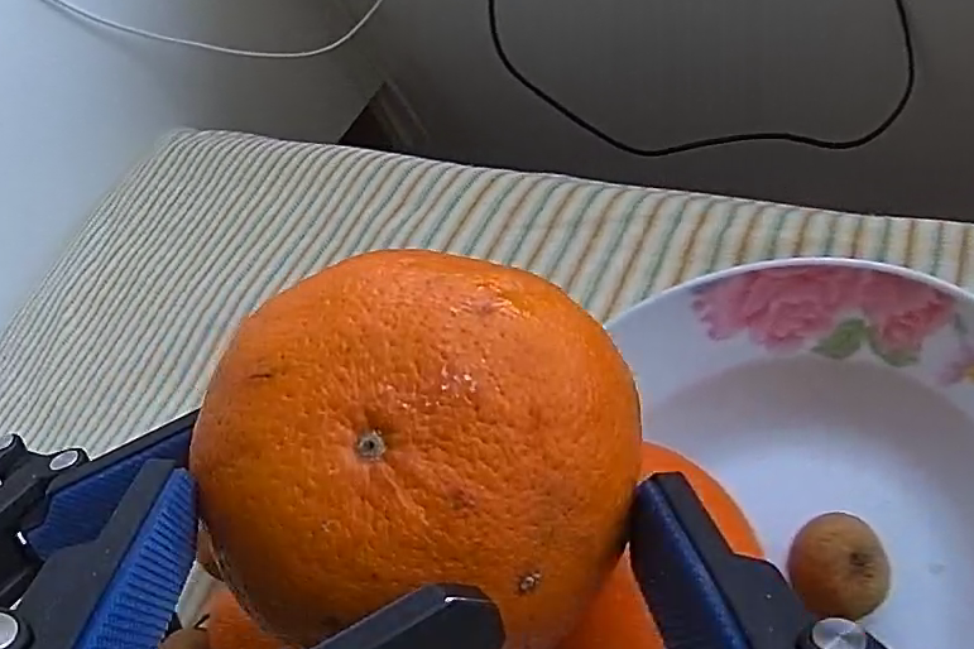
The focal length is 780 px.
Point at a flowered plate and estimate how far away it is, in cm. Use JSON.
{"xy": [867, 389], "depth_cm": 18.3}
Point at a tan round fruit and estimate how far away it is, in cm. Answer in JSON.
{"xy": [839, 566], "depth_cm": 15.0}
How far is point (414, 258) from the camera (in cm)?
12.3
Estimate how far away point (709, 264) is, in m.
0.251
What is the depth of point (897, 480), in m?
0.172
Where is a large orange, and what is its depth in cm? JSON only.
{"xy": [417, 418], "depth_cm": 10.2}
